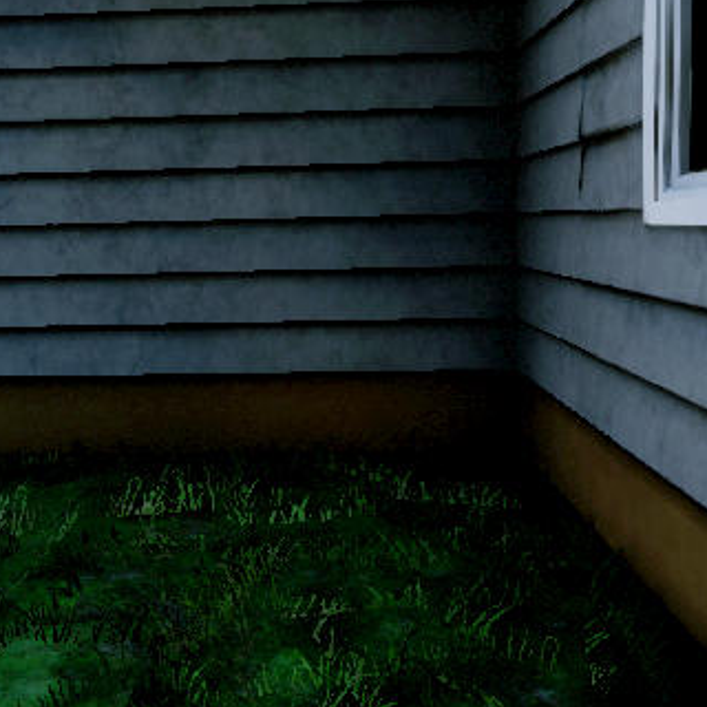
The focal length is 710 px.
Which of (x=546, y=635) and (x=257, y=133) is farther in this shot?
(x=257, y=133)

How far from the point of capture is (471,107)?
329 centimetres

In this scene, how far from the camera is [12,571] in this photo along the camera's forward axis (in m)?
2.55

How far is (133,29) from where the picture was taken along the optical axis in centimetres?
311

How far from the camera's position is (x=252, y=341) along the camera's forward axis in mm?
3433

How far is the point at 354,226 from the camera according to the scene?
11.0ft

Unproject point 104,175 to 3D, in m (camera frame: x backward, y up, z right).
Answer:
(-3.24, 0.87, -1.21)

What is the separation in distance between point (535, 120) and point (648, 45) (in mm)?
1035

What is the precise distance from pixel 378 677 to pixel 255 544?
87 centimetres

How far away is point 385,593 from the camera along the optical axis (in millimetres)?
2405

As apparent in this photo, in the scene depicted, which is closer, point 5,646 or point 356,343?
point 5,646

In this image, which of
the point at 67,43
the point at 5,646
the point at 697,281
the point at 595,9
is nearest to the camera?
the point at 697,281

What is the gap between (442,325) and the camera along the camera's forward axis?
348cm

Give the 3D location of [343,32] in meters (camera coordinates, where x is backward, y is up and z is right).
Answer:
(-3.18, 1.52, -0.05)

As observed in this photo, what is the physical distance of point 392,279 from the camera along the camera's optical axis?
135 inches

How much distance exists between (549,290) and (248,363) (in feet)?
4.65

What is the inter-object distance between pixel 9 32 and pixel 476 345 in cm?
270

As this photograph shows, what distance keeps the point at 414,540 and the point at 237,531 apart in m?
0.67

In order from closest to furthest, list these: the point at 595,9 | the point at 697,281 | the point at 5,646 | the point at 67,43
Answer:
the point at 697,281
the point at 5,646
the point at 595,9
the point at 67,43

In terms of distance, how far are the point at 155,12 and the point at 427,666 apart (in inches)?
114

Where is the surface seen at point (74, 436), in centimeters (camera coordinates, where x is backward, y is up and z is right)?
(-349, -41, -141)

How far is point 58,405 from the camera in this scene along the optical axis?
3.45 m

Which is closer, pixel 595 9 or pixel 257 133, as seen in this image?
pixel 595 9
